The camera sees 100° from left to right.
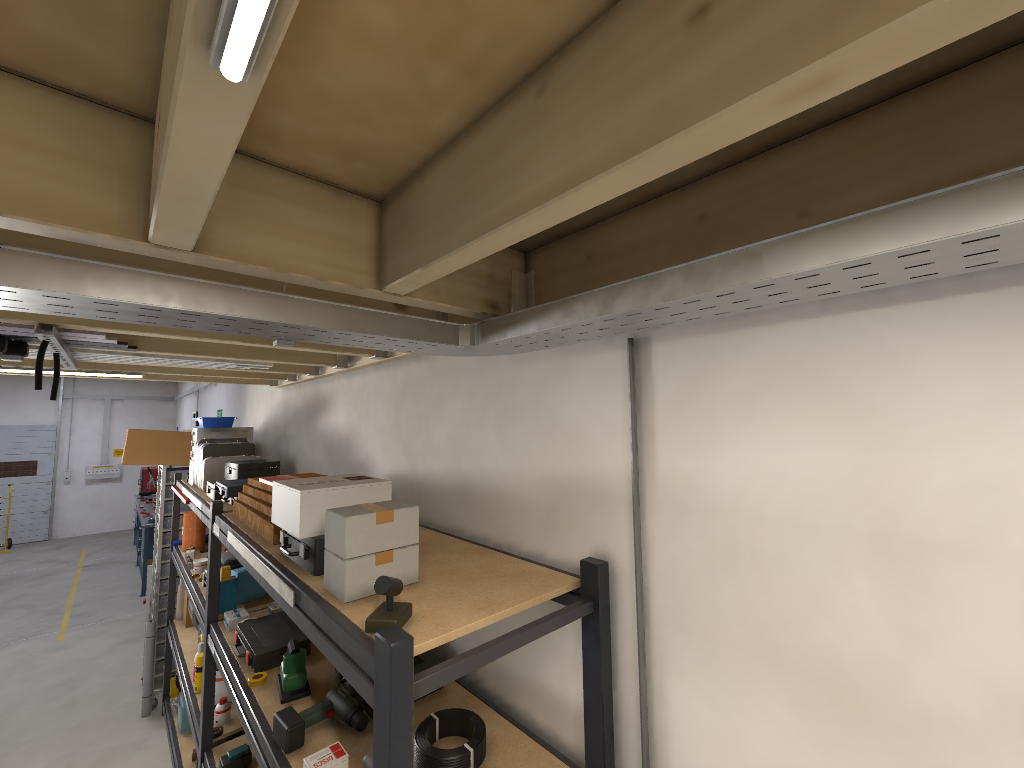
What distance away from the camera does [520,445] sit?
1.42 m

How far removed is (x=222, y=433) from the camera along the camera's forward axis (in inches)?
126.11

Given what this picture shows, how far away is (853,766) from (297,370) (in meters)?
2.78

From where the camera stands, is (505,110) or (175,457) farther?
(175,457)

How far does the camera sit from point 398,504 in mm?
1189

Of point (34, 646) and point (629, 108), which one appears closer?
point (629, 108)

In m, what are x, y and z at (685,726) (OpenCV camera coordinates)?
(0.393, 0.775, 0.979)

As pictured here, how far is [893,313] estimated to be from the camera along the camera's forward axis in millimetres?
749

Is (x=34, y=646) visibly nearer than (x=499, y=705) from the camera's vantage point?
No

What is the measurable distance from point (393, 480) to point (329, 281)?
4.311 ft

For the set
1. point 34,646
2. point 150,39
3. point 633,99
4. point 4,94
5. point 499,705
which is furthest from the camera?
point 34,646

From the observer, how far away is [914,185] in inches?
27.25

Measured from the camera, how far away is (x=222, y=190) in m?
0.82

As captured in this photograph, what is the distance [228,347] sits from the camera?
79.21 inches

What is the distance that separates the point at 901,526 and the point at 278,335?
1.31 m

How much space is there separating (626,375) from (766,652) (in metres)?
0.66

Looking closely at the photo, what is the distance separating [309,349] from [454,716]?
55.89 inches

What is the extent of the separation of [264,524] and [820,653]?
1.70m

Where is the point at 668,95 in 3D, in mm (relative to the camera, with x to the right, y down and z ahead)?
(177, -327, 490)

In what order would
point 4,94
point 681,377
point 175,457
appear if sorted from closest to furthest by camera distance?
1. point 4,94
2. point 681,377
3. point 175,457

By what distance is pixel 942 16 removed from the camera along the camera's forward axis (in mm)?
338

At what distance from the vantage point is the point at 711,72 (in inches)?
17.87

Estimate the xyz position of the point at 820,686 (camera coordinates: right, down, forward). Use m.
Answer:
(0.570, 0.559, 0.799)
